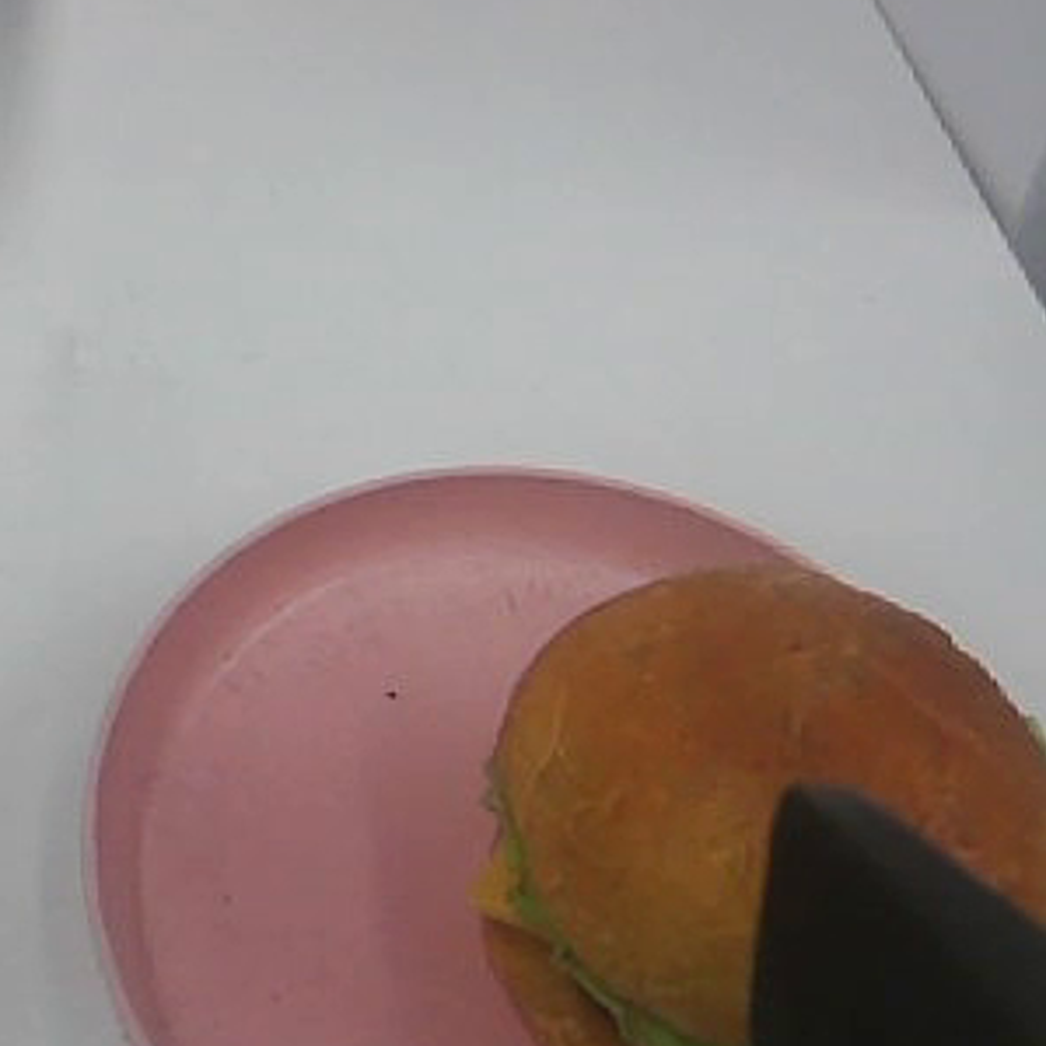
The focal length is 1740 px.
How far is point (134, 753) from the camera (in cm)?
40.4
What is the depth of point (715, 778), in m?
0.301
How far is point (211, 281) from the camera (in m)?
0.549
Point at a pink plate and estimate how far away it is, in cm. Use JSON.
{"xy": [288, 820], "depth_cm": 40.2}
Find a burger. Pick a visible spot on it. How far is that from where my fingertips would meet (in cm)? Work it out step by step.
Where the fingertips would meet: at (271, 891), depth: about 12.0 cm
Burger: at (701, 694), depth: about 31.3 cm
Ahead = object depth - fingertip depth = 31.3 - 12.0 = 19.3 cm
Right of the fingertips: about 7.7 cm
Down from the fingertips: about 1.5 cm
Total distance = sqrt(ahead^2 + right^2 + down^2) = sqrt(19.3^2 + 7.7^2 + 1.5^2) = 20.8 cm
